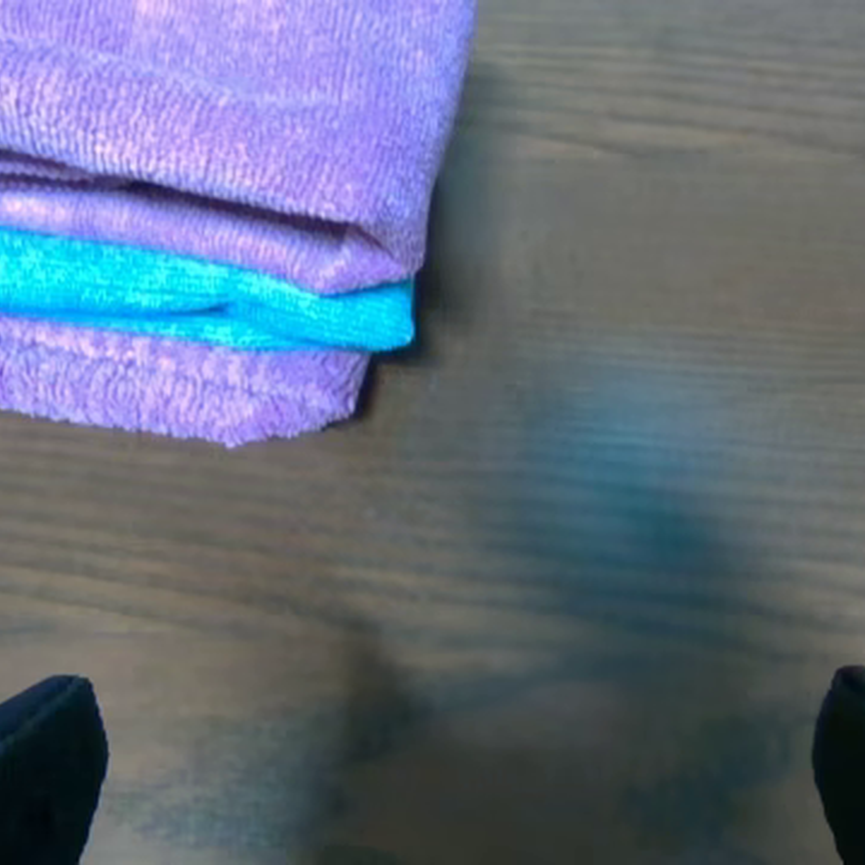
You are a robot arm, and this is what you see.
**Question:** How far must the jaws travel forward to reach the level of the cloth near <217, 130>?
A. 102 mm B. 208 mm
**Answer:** A. 102 mm

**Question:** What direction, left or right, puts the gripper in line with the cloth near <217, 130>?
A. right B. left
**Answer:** B. left

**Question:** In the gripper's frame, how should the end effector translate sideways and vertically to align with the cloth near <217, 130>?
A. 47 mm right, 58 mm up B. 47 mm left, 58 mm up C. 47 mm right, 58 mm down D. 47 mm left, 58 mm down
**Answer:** B. 47 mm left, 58 mm up

